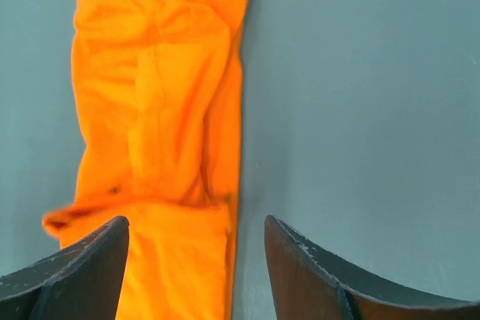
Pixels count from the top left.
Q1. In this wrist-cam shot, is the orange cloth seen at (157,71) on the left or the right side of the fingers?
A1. left

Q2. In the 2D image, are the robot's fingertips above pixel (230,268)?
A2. yes

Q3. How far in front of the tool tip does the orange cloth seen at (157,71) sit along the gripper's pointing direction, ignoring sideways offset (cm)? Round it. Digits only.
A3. 19

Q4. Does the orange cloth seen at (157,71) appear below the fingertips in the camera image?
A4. no

